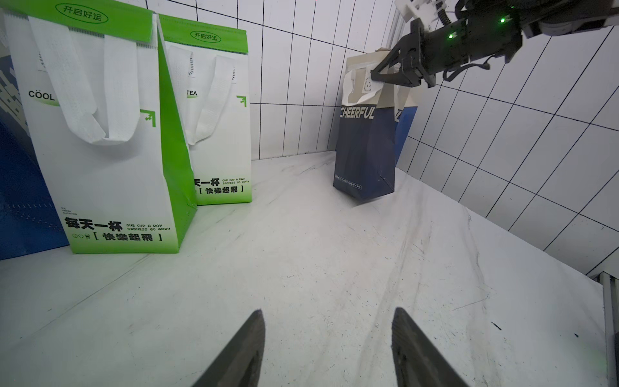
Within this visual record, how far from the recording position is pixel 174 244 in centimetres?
29.6

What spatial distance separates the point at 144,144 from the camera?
0.751ft

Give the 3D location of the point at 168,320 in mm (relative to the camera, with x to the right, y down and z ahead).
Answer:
(-166, 128, 236)

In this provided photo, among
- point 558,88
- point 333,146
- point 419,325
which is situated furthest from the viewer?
point 333,146

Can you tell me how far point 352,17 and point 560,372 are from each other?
792 mm

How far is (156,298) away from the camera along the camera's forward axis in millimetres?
252

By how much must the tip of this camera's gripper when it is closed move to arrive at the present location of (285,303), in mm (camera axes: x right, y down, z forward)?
(-45, 81, 184)

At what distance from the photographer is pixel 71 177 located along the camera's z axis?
0.748ft

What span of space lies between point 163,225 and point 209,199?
0.392ft

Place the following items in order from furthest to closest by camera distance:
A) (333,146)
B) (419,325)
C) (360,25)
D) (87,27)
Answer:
(333,146) → (360,25) → (419,325) → (87,27)

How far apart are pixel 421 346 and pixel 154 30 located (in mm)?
303

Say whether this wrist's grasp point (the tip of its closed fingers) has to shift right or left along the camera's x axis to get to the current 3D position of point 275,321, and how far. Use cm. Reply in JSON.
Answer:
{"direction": "left", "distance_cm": 5.4}

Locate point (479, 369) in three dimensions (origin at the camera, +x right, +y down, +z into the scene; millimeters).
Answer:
(192, 198, 260)

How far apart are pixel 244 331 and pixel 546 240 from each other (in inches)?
29.87

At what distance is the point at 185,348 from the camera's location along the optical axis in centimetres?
21.9

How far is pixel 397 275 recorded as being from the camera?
14.02 inches

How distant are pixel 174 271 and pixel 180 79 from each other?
0.242m

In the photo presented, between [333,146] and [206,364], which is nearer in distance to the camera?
[206,364]

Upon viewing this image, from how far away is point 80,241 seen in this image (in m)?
0.264

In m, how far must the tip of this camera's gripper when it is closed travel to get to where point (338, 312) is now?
0.213

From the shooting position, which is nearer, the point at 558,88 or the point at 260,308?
the point at 260,308

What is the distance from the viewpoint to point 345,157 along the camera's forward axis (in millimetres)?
487

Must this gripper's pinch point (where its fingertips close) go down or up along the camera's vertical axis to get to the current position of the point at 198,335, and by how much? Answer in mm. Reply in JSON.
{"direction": "down", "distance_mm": 90}

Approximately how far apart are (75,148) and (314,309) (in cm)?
30.6

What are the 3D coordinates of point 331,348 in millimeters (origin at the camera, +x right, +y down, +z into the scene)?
(12, 164, 247)

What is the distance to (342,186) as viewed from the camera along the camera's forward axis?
51.2 centimetres
